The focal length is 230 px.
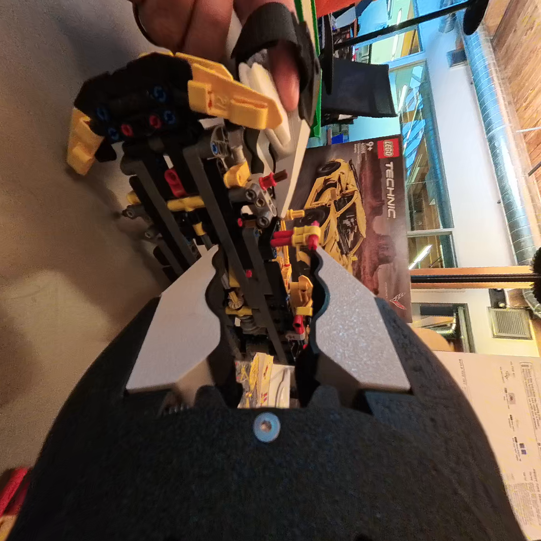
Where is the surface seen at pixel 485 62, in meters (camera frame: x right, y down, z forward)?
(2.956, -2.862, 3.126)

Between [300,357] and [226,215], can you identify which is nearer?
[226,215]

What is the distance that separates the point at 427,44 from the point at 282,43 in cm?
690.7

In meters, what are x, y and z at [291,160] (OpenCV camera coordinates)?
(0.013, -0.069, 0.143)

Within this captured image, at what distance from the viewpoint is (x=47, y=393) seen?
0.117 m

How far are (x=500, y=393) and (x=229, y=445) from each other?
60.8 cm

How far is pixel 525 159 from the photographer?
10.961 ft

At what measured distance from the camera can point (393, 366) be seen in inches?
2.59

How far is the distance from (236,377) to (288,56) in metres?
0.328

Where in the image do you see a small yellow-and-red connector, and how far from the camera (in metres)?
(304, 235), 0.127 metres

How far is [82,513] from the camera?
3.9cm

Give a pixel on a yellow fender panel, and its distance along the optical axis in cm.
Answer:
(234, 96), 9.3 cm

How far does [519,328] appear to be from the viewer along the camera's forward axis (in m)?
2.954

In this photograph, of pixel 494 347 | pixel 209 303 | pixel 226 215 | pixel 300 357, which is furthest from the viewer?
pixel 494 347

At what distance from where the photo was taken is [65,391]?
12.4 cm

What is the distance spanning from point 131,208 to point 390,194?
0.472 meters

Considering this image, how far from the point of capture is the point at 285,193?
0.472 feet

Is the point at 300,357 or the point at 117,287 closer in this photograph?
the point at 117,287

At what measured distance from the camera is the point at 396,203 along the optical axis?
454 mm
